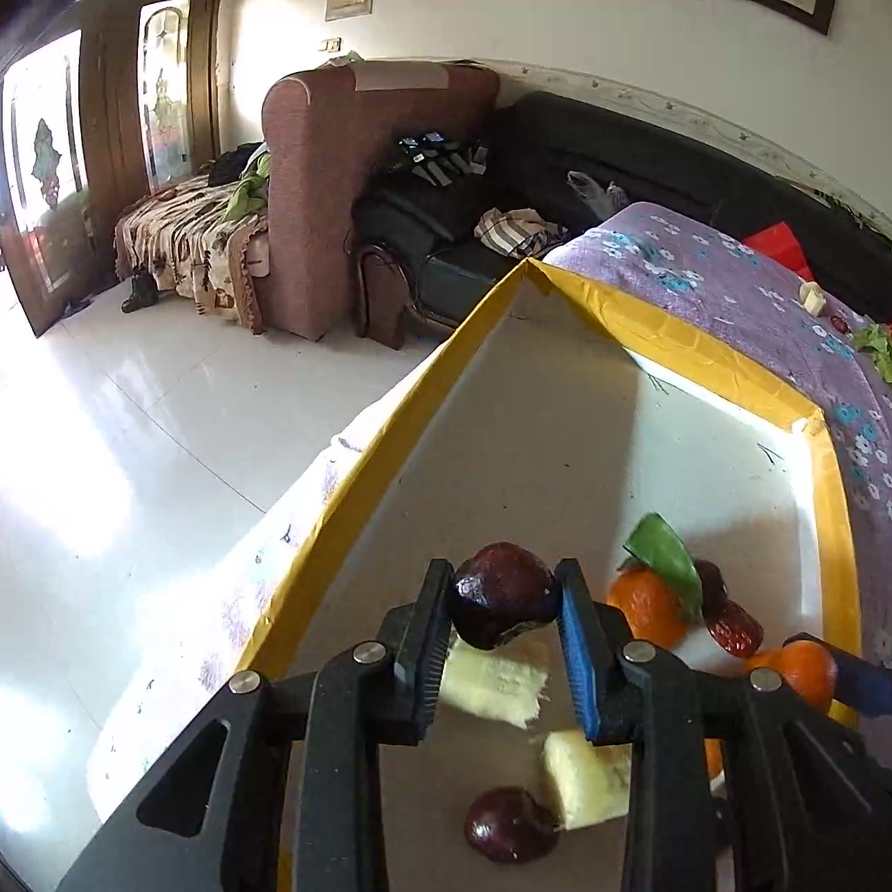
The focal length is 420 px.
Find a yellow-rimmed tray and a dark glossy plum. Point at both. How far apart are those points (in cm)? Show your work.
Yellow-rimmed tray: at (827, 495), depth ≈ 19.6 cm
Dark glossy plum: at (501, 604), depth ≈ 10.3 cm
Gap in the image plane ≈ 19.3 cm
Depth gap = 19.6 - 10.3 = 9.3 cm
Distance = √(gap in the image plane² + depth gap²) = √(19.3² + 9.3²) = 21.4 cm
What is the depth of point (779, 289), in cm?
45.5
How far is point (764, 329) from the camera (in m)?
0.364
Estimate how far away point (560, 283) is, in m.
0.239
